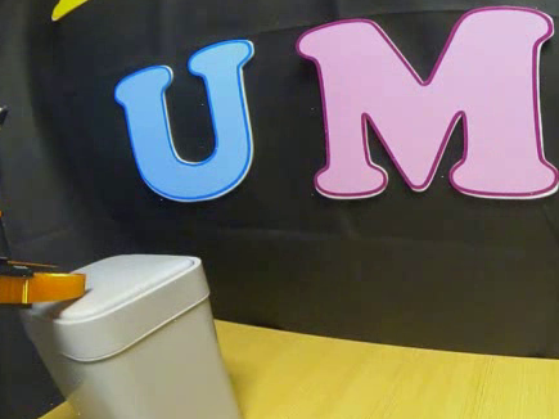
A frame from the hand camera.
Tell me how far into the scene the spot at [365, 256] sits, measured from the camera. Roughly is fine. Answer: 631 millimeters.
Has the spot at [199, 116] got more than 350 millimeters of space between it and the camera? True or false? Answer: True.
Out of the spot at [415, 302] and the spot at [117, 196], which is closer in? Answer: The spot at [415, 302].
